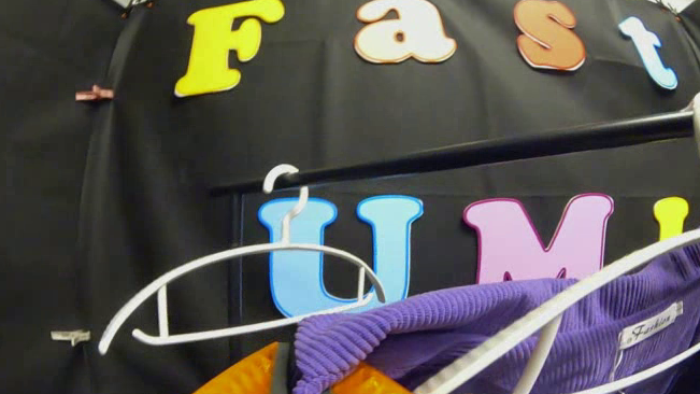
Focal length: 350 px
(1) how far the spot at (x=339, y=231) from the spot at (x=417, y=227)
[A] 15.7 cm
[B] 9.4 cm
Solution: A
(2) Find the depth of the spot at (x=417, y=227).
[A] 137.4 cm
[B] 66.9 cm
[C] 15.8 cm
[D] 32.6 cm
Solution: B
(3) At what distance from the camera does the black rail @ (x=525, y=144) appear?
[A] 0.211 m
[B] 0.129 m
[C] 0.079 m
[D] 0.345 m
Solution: A
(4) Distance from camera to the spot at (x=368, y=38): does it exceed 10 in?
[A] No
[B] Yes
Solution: B
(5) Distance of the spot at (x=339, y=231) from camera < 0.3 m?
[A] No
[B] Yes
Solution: A
